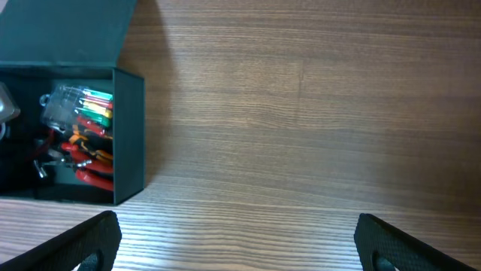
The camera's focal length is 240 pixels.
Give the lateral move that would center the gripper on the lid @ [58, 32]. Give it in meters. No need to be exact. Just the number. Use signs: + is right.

-0.25

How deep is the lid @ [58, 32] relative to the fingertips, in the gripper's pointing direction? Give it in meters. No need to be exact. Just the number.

0.28

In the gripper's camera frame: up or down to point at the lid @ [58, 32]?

up

